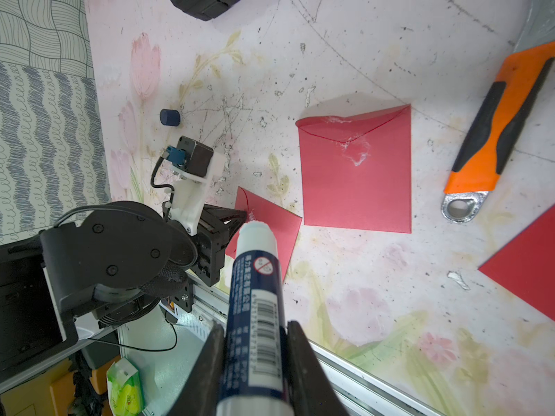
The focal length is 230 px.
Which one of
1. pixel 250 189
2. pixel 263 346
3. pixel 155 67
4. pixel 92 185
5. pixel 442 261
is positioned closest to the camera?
pixel 263 346

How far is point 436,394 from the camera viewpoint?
9.98 inches

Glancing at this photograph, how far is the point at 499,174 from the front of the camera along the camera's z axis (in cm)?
18.9

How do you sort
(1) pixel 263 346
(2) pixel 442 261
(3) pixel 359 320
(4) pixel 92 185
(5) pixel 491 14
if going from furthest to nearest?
1. (4) pixel 92 185
2. (3) pixel 359 320
3. (2) pixel 442 261
4. (5) pixel 491 14
5. (1) pixel 263 346

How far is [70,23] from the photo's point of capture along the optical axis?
50.8cm

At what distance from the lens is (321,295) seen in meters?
0.30

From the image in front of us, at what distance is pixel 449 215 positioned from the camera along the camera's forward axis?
0.690 feet

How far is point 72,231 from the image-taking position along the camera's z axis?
0.13m

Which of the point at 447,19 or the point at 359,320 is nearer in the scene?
the point at 447,19

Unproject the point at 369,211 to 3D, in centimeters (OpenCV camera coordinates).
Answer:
(9.3, 0.3, 25.1)

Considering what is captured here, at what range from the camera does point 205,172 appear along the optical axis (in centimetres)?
23.9

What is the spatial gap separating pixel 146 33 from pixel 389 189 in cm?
46.9

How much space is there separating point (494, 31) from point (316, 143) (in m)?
0.15

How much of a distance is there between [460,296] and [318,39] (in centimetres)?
26.5

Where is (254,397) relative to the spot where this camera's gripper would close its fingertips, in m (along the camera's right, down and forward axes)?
(0.004, -0.001, -0.032)

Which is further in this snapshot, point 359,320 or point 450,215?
point 359,320

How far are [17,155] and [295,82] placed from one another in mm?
645

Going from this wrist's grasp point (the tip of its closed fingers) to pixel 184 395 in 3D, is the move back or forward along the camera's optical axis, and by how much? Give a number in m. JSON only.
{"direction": "back", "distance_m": 0.038}

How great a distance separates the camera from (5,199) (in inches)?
18.11

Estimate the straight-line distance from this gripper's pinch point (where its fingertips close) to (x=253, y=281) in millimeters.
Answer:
20

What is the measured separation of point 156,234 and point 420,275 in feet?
0.79

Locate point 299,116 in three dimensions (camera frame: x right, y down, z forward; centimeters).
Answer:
(2.4, -9.9, 27.2)

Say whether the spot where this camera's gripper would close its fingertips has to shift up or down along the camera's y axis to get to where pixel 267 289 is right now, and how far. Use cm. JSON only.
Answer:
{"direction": "up", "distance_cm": 1.7}

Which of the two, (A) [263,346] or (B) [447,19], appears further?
(B) [447,19]

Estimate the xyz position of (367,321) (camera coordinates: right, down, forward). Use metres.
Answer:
(0.099, 0.118, 0.277)

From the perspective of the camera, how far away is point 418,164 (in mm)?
222

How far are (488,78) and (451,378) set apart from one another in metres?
0.25
